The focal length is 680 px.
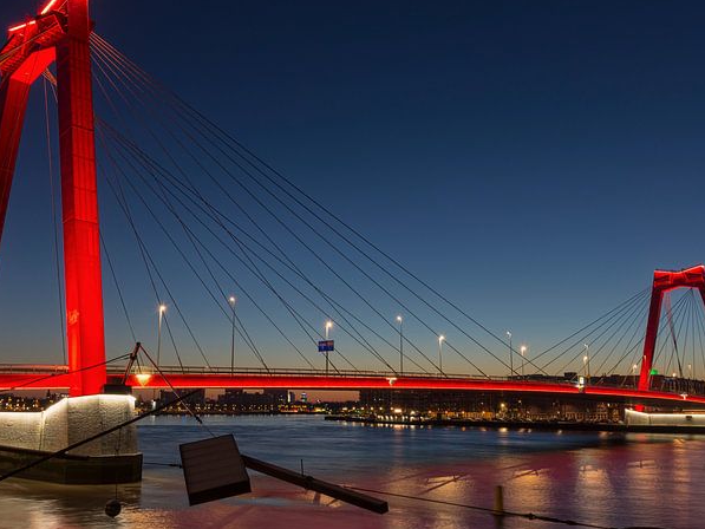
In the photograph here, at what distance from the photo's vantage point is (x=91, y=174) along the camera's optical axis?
30.8m

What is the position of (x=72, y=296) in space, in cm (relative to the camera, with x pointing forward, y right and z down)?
(2890, -1205, 140)

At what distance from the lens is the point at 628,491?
34689 mm

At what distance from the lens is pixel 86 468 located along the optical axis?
29002mm

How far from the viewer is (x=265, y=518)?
22854 mm

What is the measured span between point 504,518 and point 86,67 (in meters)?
27.1

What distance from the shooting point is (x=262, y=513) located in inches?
947

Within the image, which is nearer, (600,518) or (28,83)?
(600,518)

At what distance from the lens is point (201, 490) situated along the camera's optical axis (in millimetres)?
8688

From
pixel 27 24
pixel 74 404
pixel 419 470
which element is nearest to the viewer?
pixel 74 404

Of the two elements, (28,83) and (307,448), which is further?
(307,448)

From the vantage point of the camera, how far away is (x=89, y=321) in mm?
28811

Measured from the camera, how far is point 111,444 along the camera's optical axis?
2932 centimetres

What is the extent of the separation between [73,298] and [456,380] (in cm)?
3098

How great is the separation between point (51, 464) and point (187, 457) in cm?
2445

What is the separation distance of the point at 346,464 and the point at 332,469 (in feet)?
15.6

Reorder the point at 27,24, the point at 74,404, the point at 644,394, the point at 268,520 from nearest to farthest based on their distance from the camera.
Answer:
the point at 268,520 → the point at 74,404 → the point at 27,24 → the point at 644,394

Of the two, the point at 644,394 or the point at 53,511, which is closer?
the point at 53,511

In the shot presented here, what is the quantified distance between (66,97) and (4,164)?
10941 mm

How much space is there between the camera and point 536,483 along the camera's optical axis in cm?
3880

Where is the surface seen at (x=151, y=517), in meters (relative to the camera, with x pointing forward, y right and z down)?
(22.72, -6.76, 8.52)

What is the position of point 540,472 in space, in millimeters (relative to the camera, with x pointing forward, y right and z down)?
(45745, 12376, 13786)

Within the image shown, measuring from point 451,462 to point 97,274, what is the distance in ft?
114
